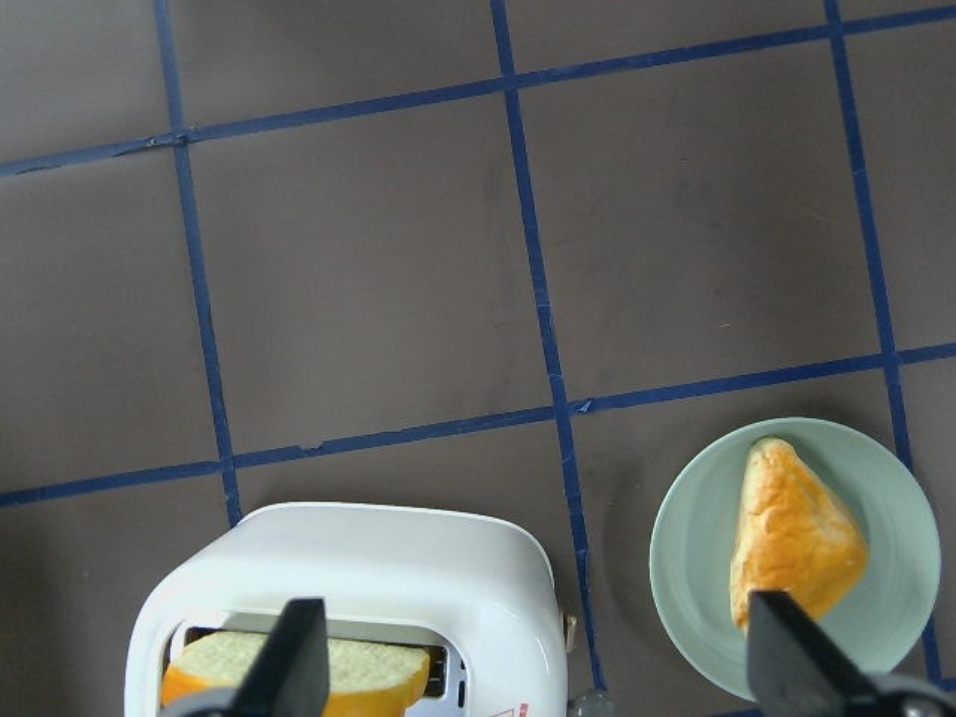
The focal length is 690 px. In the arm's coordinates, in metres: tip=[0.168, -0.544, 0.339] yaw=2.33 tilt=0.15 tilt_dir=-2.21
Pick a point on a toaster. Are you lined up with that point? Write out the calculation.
Toaster: pixel (450, 583)
Where the gripper would land: (513, 464)
Error right in the image: about -0.035 m
Error up in the image: about -0.044 m
Image right, in the arm's axes = (cos(yaw), sin(yaw)) = (cos(2.33), sin(2.33)) = (-0.688, 0.725)
Image up, in the arm's axes = (-sin(yaw), cos(yaw)) = (-0.725, -0.688)
Move = error right * image right + error up * image up = -0.035 * (-0.688, 0.725) + (-0.044) * (-0.725, -0.688) = (0.056, 0.005) m
New position = tip + move = (0.168, -0.544) + (0.056, 0.005) = (0.224, -0.539) m
Length of the move = sqrt(0.056^2 + 0.005^2) = 0.056 m
Lined up (within 0.02 m)? 0.056 >= 0.02, so no
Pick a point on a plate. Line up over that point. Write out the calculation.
Plate: pixel (877, 623)
Where the gripper would land: (513, 464)
Error right in the image: about 0.257 m
Error up in the image: about -0.118 m
Image right, in the arm's axes = (cos(yaw), sin(yaw)) = (cos(2.33), sin(2.33)) = (-0.688, 0.725)
Image up, in the arm's axes = (-sin(yaw), cos(yaw)) = (-0.725, -0.688)
Move = error right * image right + error up * image up = 0.257 * (-0.688, 0.725) + (-0.118) * (-0.725, -0.688) = (-0.091, 0.268) m
New position = tip + move = (0.168, -0.544) + (-0.091, 0.268) = (0.077, -0.276) m
Length of the move = sqrt((-0.091)^2 + 0.268^2) = 0.283 m
Lined up already (within 0.02 m)? 0.283 >= 0.02, so no
